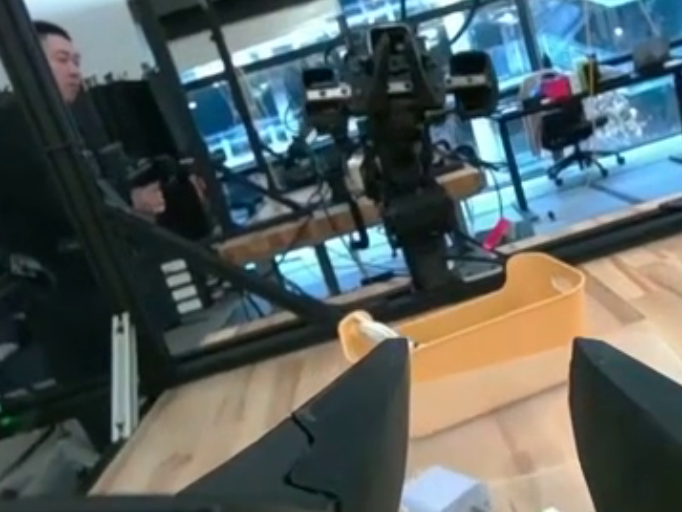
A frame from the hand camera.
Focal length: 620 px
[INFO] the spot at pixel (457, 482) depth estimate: 36.5 centimeters
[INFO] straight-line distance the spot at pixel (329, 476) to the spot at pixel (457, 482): 33.2 centimeters
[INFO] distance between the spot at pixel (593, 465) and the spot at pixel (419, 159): 61.6 centimeters
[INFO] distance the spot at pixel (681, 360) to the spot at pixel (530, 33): 402.8 centimeters
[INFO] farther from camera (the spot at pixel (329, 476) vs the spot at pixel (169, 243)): the spot at pixel (169, 243)
